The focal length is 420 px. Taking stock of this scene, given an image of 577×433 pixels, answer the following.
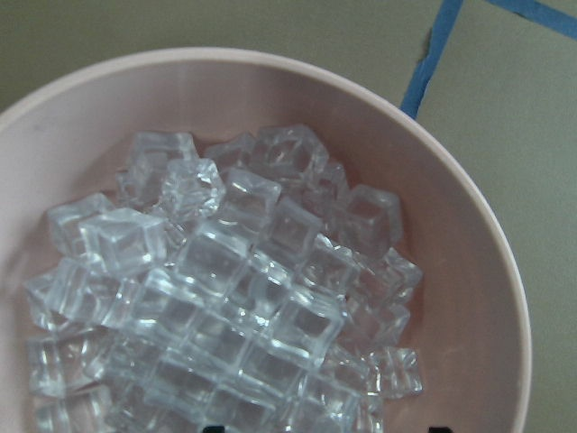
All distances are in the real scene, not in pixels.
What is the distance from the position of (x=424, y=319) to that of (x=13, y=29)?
245mm

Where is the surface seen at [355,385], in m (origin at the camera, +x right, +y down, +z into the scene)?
(0.029, 0.075, 0.184)

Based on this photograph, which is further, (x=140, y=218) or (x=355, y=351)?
(x=355, y=351)

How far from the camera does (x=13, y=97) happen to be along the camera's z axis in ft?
0.69

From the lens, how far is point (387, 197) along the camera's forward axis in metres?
0.17

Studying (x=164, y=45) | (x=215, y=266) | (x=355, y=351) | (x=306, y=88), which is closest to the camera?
(x=306, y=88)

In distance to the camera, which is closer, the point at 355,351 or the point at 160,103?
the point at 160,103

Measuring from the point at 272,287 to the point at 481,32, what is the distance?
6.75 inches

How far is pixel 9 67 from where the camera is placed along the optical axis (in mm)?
210

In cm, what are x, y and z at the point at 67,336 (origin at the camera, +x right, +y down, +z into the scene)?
(-9.3, 5.1, 17.3)

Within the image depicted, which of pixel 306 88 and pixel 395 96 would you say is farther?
pixel 395 96

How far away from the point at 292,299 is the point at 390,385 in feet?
0.22

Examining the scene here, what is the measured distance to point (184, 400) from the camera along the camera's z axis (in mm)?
170

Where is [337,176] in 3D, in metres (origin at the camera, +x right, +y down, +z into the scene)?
(0.021, -0.017, 0.178)

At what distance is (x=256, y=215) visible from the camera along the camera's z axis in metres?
0.17

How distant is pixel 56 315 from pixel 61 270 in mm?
21

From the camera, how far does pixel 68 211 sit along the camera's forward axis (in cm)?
17.1

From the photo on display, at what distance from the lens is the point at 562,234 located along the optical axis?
8.99 inches

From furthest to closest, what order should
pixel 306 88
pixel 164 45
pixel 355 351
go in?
1. pixel 164 45
2. pixel 355 351
3. pixel 306 88

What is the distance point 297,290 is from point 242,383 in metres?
0.04

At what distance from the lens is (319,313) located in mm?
163

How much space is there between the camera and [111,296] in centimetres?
16.3

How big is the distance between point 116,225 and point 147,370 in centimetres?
6.0
